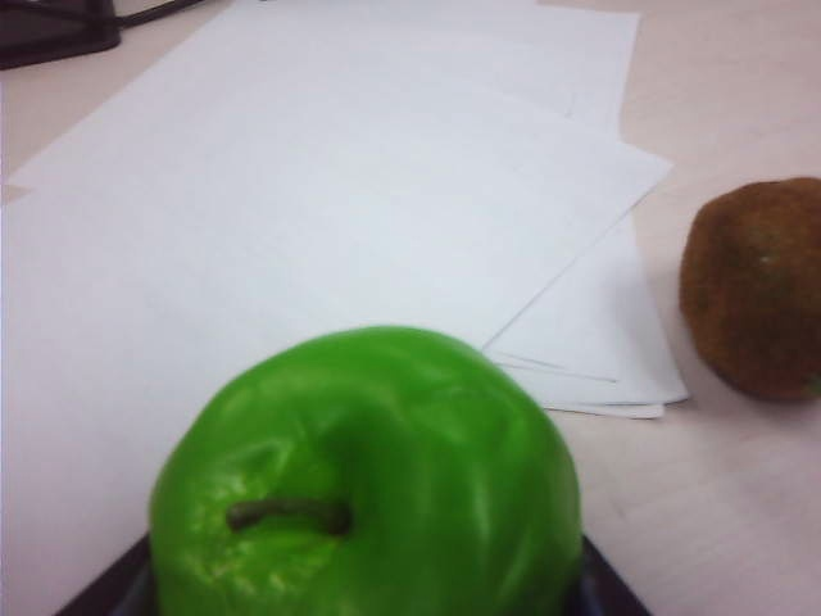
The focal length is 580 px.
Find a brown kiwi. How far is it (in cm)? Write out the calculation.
Position in the image: (751, 263)
Opposite edges: (750, 185), (750, 393)
Size in the image = 393 − 185 = 208 px
Physical size ≈ 6.1 cm
Depth = focal length × physical size ÷ size in the image = 580 × 6.1 ÷ 208 = 17.0 cm
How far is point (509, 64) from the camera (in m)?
0.340
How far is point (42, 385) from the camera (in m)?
0.189
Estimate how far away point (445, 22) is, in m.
0.386
